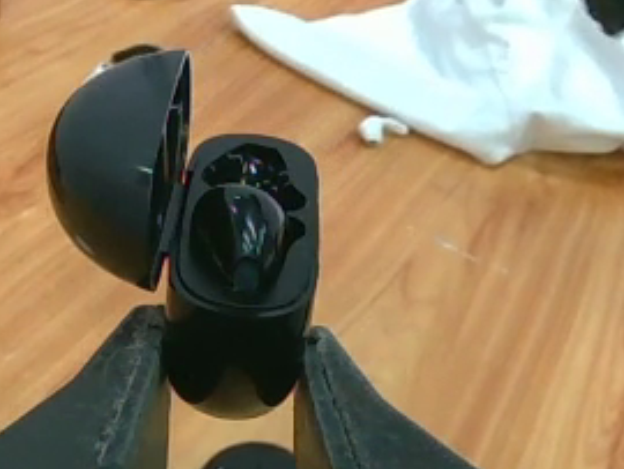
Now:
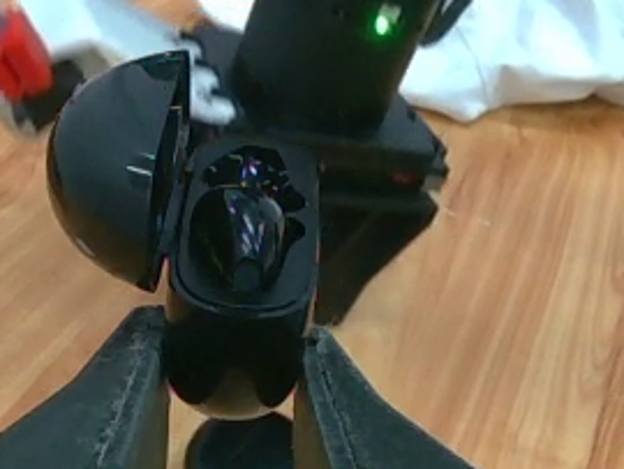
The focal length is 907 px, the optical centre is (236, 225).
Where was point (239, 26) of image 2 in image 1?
[270, 43]
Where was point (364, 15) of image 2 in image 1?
moved
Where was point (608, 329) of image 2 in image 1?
[618, 392]
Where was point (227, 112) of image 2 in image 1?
hidden
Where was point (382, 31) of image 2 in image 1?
moved
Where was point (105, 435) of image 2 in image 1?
on the gripper
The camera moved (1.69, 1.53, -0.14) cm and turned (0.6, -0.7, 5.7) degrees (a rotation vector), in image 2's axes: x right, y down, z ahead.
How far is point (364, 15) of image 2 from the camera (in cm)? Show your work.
Same point in image 1: it moved, so can't triangulate
Estimated depth ≈ 27.4 cm
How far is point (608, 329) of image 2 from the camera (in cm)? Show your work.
Same point in image 1: (618, 392)
Lens distortion: small
Corrected for the turn = (618, 392) rotated by (-0.6, 0.7, -5.7) degrees = (647, 363)
Disparity in x = 647 - 608 = 39 px
Pixels from centre = 647 - 236 = 411 px
Depth = (focal length * move right - pixels from centre * move ahead) / disparity = (907 * 1.69 - 411 * (-0.14)) / 39 = (1532.83 - (-57.54)) / 39 = 1590.37 / 39 = 40.8 cm
